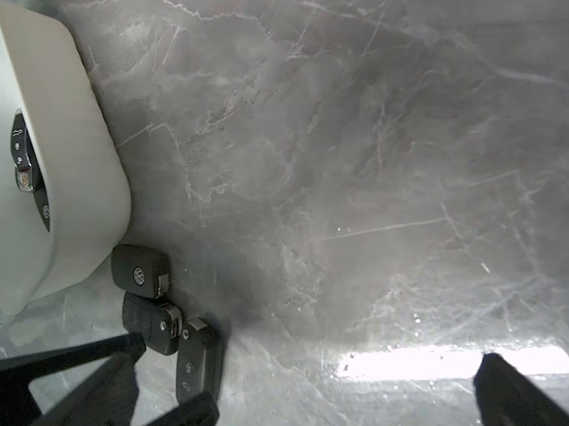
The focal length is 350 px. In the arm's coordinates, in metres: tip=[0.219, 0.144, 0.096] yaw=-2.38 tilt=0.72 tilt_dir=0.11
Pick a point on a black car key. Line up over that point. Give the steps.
Black car key: at (202, 347)
Where the gripper would land: (402, 279)
Offset right in the picture ≈ -0.123 m
Offset up in the picture ≈ -0.061 m
Picture right, in the arm's axes = (cos(yaw), sin(yaw)) = (cos(-2.38), sin(-2.38)) = (-0.724, -0.690)
Picture up, in the arm's axes = (-sin(yaw), cos(yaw)) = (0.690, -0.724)
Move = offset right × picture right + offset up × picture up = -0.123 × (-0.724, -0.690) + (-0.061) × (0.690, -0.724) = (0.047, 0.129) m
New position = tip + move = (0.219, 0.144) + (0.047, 0.129) = (0.266, 0.273) m
Distance to move = √(0.047² + 0.129²) = 0.137 m
Lined up already (within 0.02 m)? 0.137 ≥ 0.02, so no
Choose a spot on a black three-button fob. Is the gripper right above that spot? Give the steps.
Black three-button fob: at (139, 265)
Where the gripper would land: (402, 279)
Offset right in the picture ≈ -0.192 m
Offset up in the picture ≈ -0.023 m (measured parallel to the ground, though from here the point appears above the landing spot)
Picture right, in the arm's axes = (cos(yaw), sin(yaw)) = (cos(-2.38), sin(-2.38)) = (-0.724, -0.690)
Picture up, in the arm's axes = (-sin(yaw), cos(yaw)) = (0.690, -0.724)
Move = offset right × picture right + offset up × picture up = -0.192 × (-0.724, -0.690) + (-0.023) × (0.690, -0.724) = (0.123, 0.149) m
New position = tip + move = (0.219, 0.144) + (0.123, 0.149) = (0.342, 0.293) m
Distance to move = √(0.123² + 0.149²) = 0.193 m
Lined up (within 0.02 m)? 0.193 ≥ 0.02, so no
